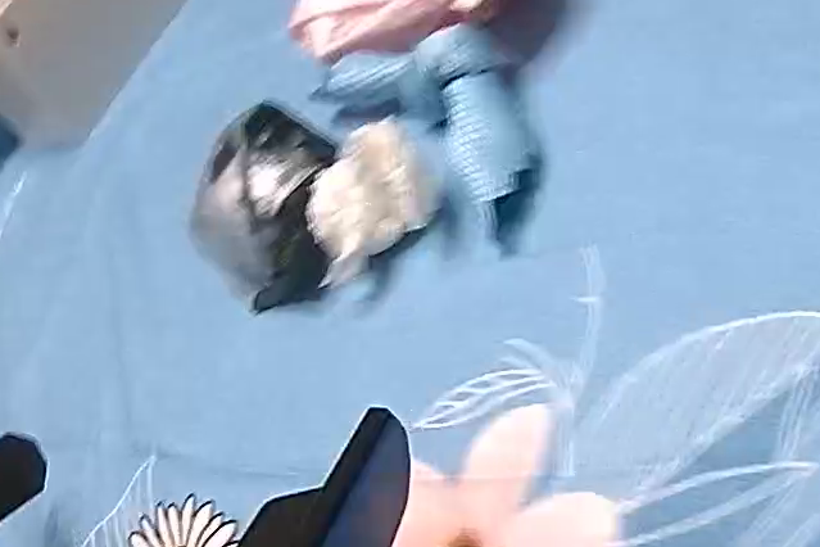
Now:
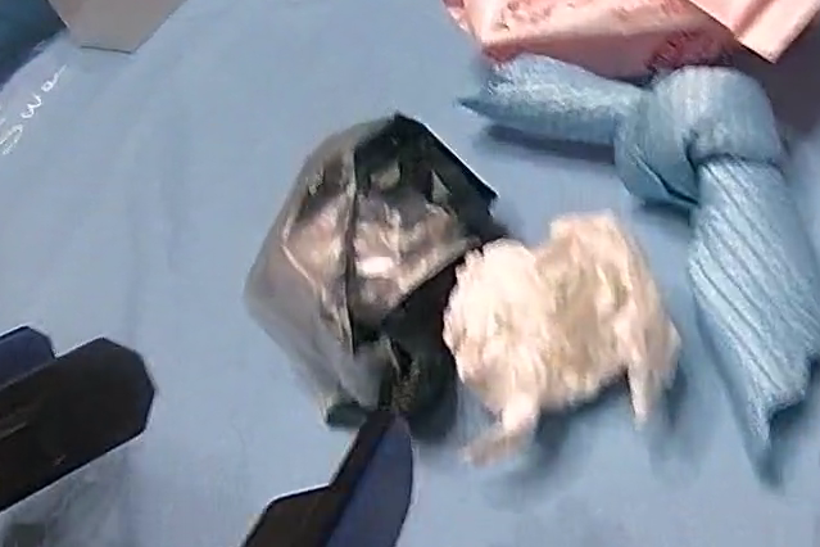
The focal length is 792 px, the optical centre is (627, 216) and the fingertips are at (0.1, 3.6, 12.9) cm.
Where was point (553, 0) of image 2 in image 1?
[357, 17]
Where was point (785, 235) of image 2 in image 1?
[492, 109]
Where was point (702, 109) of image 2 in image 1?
[437, 51]
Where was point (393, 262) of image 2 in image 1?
[272, 185]
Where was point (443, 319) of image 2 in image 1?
[305, 210]
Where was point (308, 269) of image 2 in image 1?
[223, 204]
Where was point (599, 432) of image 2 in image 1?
[408, 259]
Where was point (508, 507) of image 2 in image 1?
[360, 318]
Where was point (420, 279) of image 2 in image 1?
[289, 191]
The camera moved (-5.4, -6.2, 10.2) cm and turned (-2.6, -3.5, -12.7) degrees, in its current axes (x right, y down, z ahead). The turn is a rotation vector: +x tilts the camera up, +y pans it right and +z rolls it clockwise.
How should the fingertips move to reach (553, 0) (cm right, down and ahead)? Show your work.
In image 1: (357, 17)
Lens distortion: too large to triangulate
Estimated depth ≈ 23.7 cm
Right of the camera ≈ -2.3 cm
Down from the camera ≈ -6.7 cm
From the fingertips = (right, down, depth) - fingertips = (-2.3, -6.7, 23.7) - (0.1, 3.6, 12.9) = (-2.4, -10.3, 10.8) cm
Would closing now pinch that exact spot? no
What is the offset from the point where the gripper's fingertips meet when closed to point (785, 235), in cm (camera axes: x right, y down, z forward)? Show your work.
In image 1: (492, 109)
Lens distortion: small
Without the rotation = (492, 109) rotated by (2.6, 3.5, 12.7) degrees = (571, 52)
Parallax in x = 571 - 785 = -214 px
Pixels from centre = 571 - 627 = -56 px
Depth = (focal length * move right - pixels from centre * move ahead) / parallax = (792 * (-5.4) - (-56) * 10.2) / (-214) = (-4276.8 - (-571.2)) / (-214) = -3705.6 / (-214) = 17.3 cm
Right of the camera = (x - centre x) * depth / focal length = (785 - 627) * 17.3 / 792 = 3.5 cm
Down from the camera = (y - centre y) * depth / focal length = (235 - 216) * 17.3 / 792 = 0.4 cm
From the fingertips = (right, down, depth) - fingertips = (3.5, 0.4, 17.3) - (0.1, 3.6, 12.9) = (3.4, -3.2, 4.4) cm
Would closing now pinch that exact spot? no
